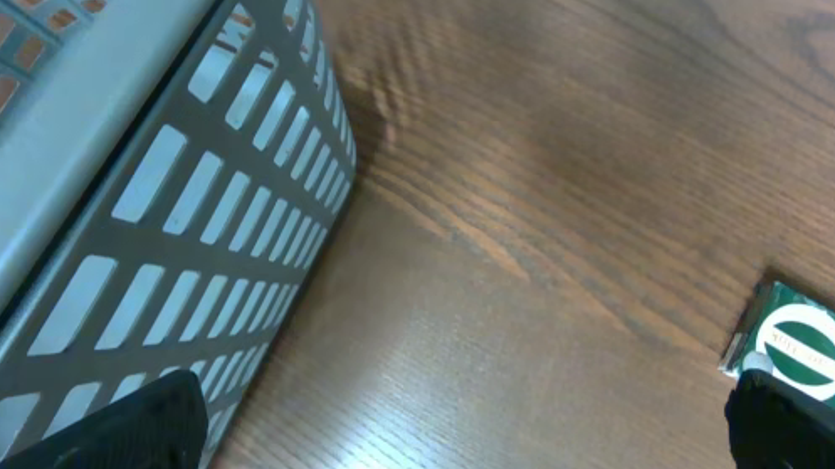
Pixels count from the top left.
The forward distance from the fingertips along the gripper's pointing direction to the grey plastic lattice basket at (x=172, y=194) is 6.6 centimetres.
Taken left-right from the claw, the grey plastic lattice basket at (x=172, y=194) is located 7.9 centimetres left.
